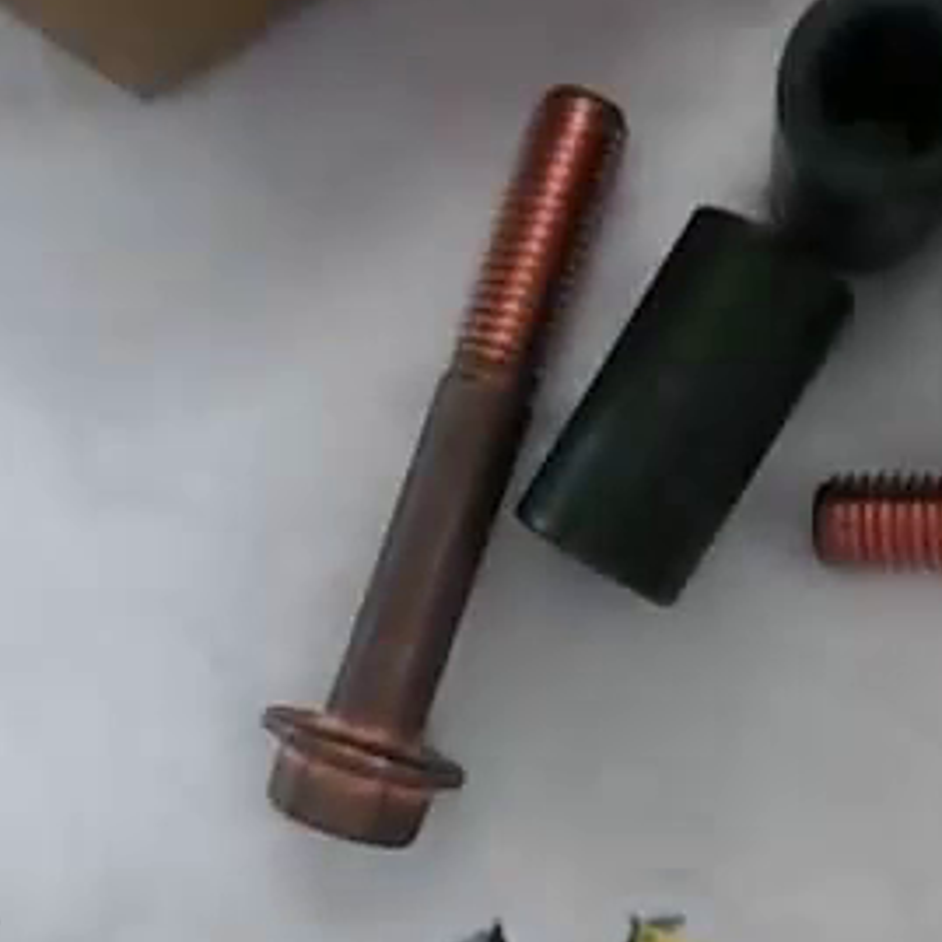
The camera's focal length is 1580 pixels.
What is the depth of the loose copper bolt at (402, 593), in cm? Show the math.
Actual size ≈ 6.5 cm
Endpoints: (341, 835), (509, 180)
Size in pixels = √((509 - 341)² + (835 - 180)²) = 676 px
Depth = focal length × actual size / size in pixels = 1580 × 6.5 / 676 = 15.2 cm
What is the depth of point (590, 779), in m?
0.160
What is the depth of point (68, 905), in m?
0.165
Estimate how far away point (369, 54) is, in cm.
15.8
